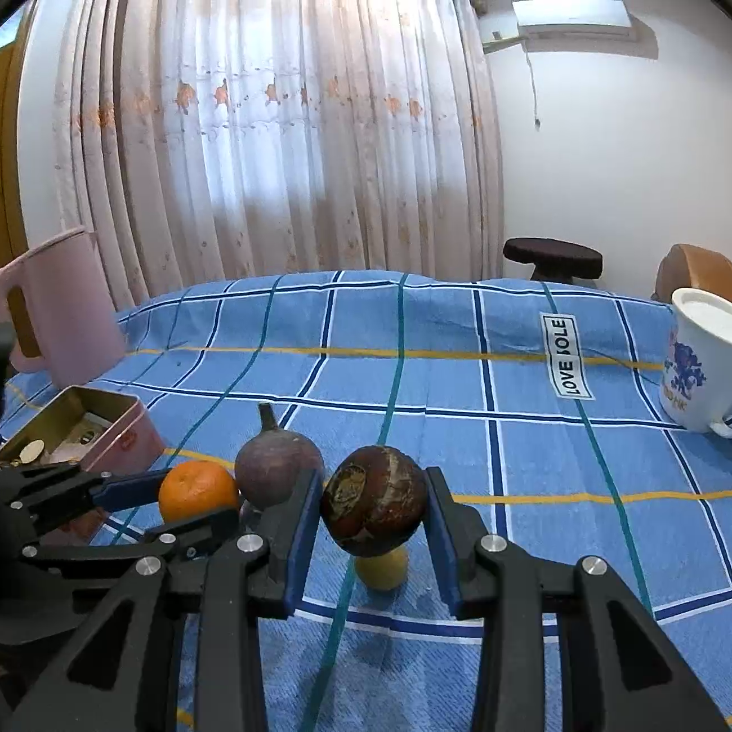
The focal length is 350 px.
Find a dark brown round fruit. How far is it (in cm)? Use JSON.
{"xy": [372, 501], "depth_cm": 9.8}
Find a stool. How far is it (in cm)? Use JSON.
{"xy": [552, 259], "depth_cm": 156.8}
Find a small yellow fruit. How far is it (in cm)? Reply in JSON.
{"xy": [383, 568], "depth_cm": 13.7}
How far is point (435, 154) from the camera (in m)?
1.576
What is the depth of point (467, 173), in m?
1.716
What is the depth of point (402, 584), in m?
0.145
